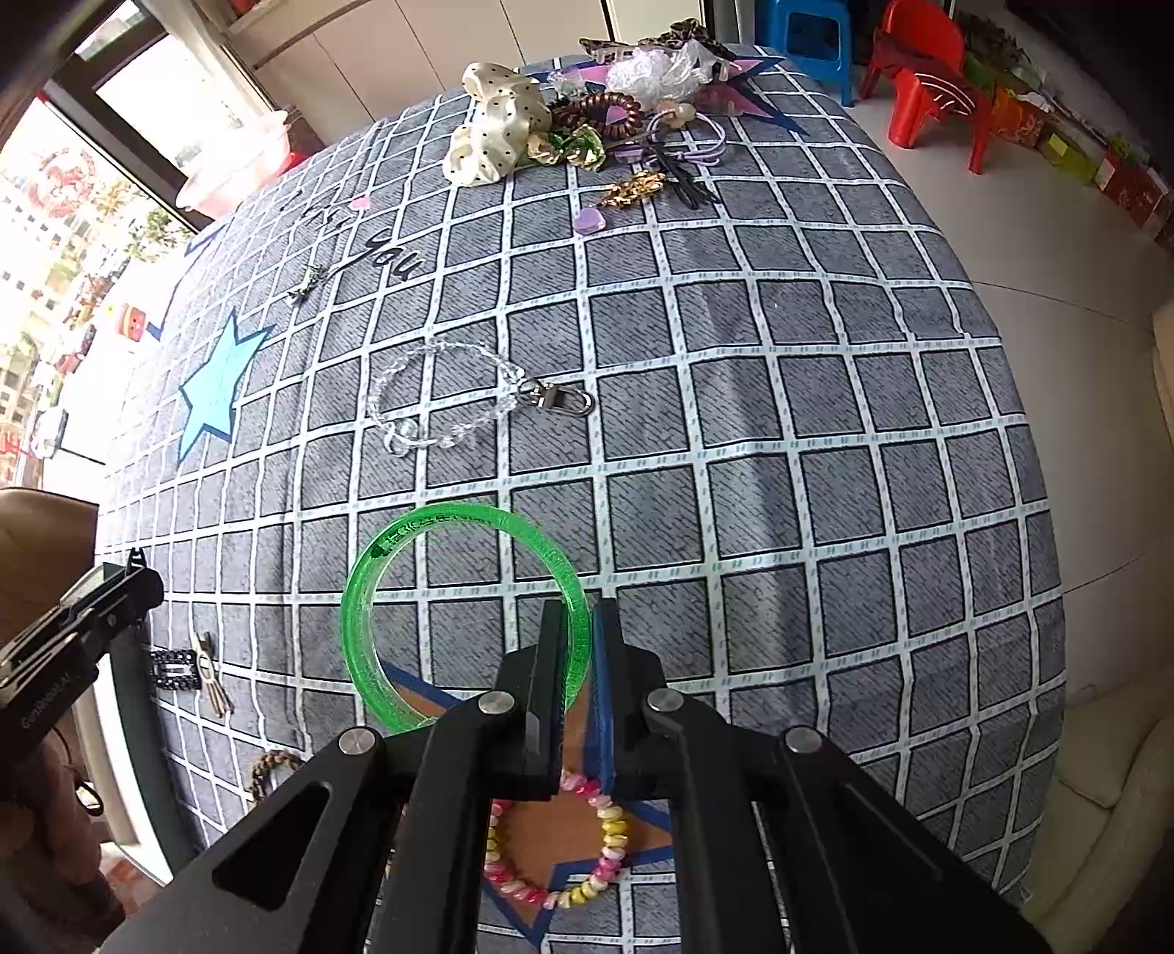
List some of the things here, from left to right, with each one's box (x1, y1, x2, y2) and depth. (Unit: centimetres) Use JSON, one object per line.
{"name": "brown coil hair tie", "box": [249, 751, 303, 805], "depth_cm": 17.9}
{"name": "clear beaded keychain", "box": [368, 339, 596, 456], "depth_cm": 20.0}
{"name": "colorful beaded bracelet", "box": [484, 770, 629, 910], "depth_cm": 14.4}
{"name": "gold hair clip", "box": [597, 170, 666, 208], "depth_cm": 20.4}
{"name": "black hair clip", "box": [649, 138, 721, 211], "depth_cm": 20.3}

